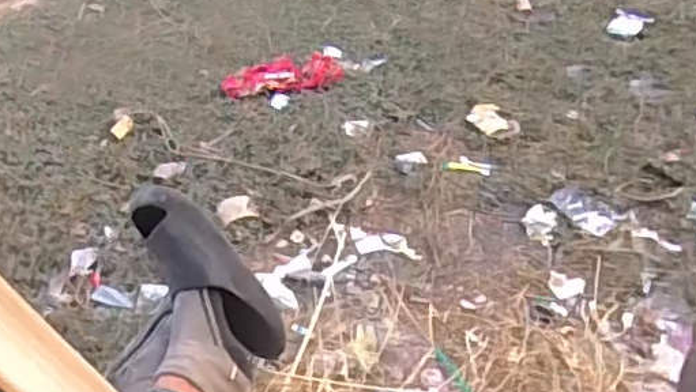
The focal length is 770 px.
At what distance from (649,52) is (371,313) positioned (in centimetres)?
107.5

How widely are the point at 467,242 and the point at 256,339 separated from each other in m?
0.489

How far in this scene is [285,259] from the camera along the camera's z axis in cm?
131.0

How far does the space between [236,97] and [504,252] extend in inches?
25.99

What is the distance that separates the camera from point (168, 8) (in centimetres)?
198.6

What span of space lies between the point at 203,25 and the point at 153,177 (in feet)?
1.983

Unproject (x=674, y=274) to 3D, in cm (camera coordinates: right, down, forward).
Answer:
(52.9, 12.6, 130.6)

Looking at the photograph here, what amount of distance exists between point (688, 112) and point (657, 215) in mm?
378

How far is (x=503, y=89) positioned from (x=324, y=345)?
81.6cm

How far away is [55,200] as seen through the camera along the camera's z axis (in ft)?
4.499

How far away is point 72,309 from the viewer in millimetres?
1171

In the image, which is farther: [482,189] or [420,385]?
[482,189]

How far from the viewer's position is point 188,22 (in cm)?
191.9

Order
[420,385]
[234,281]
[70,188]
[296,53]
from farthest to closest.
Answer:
[296,53] → [70,188] → [420,385] → [234,281]

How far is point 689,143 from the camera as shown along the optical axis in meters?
1.582

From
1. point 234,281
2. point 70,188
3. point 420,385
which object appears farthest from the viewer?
point 70,188

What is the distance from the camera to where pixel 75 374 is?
0.978 feet

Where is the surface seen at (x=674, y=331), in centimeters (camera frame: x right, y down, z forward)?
(48.3, 19.9, 119.8)

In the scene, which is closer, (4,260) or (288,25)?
(4,260)

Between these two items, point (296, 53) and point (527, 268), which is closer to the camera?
point (527, 268)

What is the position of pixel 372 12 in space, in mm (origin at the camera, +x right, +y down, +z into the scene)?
(61, -464, 1947)

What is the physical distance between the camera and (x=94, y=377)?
1.009 feet

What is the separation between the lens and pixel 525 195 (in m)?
1.456
